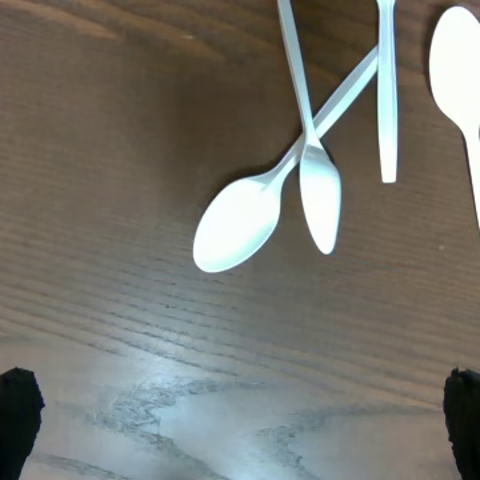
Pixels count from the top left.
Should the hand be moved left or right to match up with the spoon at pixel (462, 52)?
right
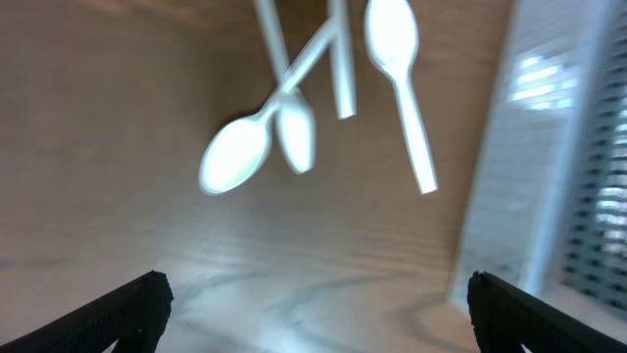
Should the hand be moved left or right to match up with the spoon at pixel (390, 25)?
right
